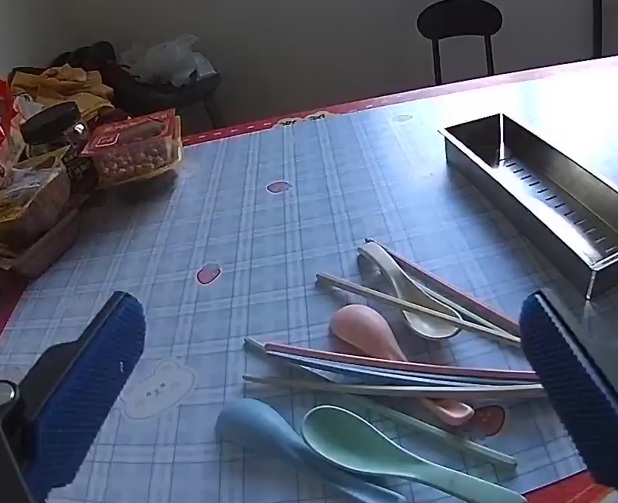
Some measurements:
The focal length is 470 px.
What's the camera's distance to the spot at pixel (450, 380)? About 0.296 metres.
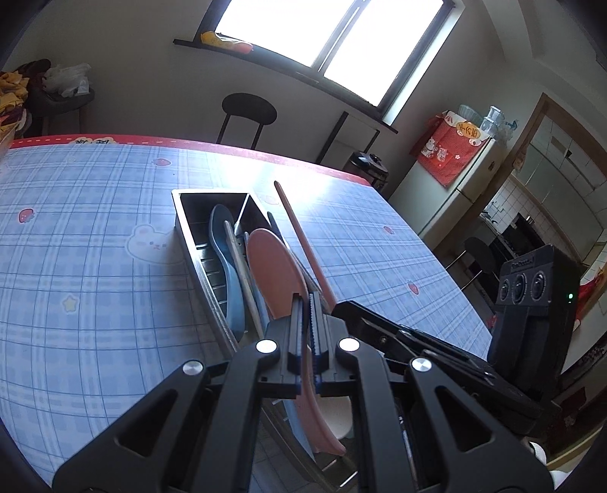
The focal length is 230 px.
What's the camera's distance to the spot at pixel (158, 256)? About 0.190 metres.
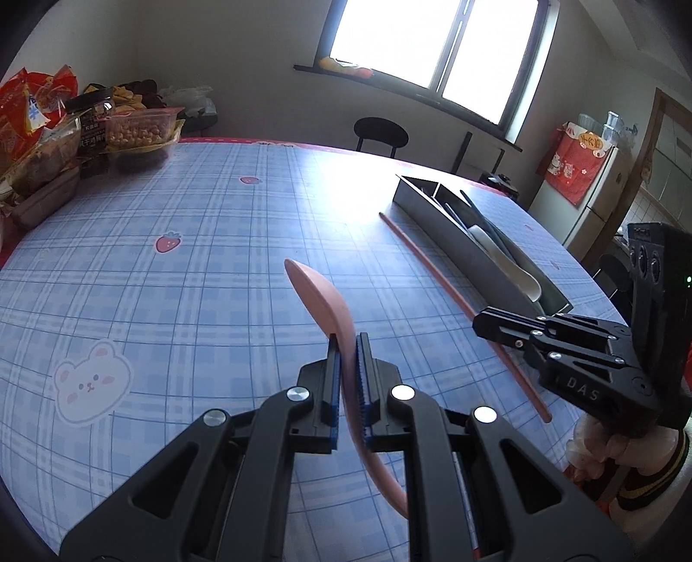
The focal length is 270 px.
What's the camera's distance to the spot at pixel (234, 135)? About 1.006 metres.
